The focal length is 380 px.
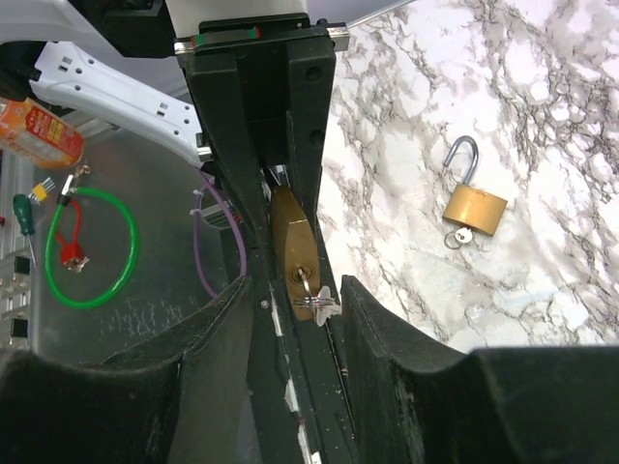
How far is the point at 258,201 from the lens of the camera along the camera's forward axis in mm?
197

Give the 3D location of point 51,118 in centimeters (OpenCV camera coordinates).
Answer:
(-46.4, -20.6, 66.9)

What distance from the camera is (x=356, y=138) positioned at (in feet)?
1.92

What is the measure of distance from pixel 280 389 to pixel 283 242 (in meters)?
0.38

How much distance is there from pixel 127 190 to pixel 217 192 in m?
0.19

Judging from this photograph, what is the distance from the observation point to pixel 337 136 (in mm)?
595

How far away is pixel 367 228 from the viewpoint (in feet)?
1.75

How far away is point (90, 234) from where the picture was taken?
667 millimetres

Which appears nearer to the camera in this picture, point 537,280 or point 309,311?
point 309,311

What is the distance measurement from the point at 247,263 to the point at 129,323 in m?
0.21

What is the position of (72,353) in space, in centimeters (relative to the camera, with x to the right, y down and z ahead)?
(-38.7, 19.2, 60.5)

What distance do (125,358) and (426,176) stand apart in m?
0.51

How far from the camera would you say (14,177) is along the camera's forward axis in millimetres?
772

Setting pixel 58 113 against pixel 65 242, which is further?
pixel 58 113

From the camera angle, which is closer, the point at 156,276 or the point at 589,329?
the point at 589,329

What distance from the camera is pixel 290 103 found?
0.18 m

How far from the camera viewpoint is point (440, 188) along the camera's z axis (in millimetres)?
523

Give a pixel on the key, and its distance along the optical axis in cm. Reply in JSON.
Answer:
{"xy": [316, 303], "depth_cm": 17.7}
